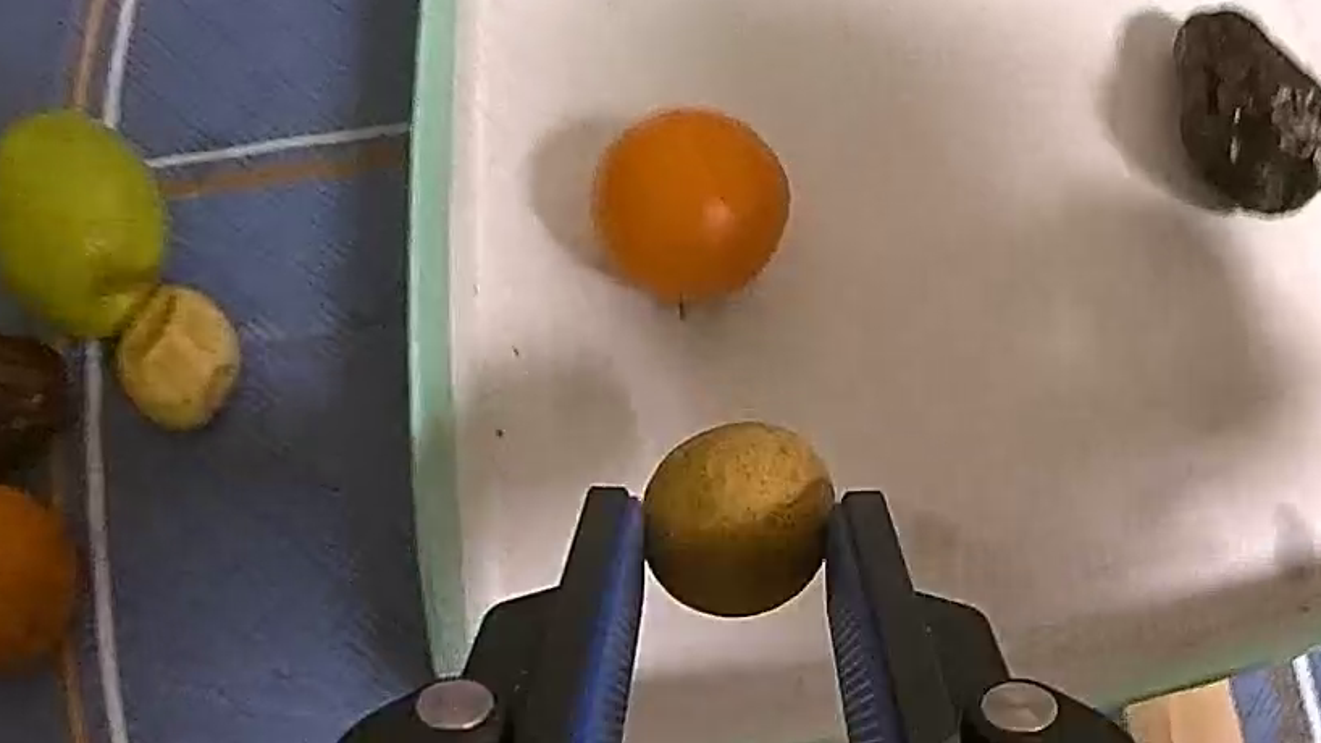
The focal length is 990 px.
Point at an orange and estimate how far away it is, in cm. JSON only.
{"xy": [691, 186], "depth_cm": 17.0}
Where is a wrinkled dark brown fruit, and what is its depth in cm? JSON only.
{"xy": [1257, 120], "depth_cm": 19.2}
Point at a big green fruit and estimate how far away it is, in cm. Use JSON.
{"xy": [73, 215], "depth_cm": 15.4}
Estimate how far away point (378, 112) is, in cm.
20.4
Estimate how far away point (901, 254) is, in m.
0.201
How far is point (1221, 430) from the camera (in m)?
0.193
